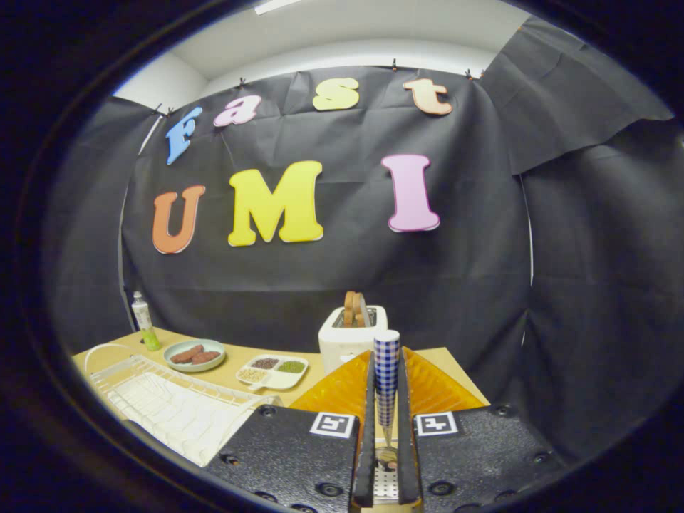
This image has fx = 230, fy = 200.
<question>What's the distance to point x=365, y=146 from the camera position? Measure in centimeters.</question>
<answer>Depth: 71.6 centimeters.</answer>
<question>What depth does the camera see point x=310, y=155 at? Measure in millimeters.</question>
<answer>Maybe 732 millimeters.</answer>
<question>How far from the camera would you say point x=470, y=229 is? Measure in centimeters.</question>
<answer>I'd estimate 66.6 centimeters.</answer>
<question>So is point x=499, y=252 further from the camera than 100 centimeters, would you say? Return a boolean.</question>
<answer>false</answer>
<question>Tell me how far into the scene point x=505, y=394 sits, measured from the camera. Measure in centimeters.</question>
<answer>61.0 centimeters from the camera.</answer>
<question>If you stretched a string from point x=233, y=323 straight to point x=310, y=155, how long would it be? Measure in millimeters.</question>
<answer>It comes to 728 millimeters.</answer>
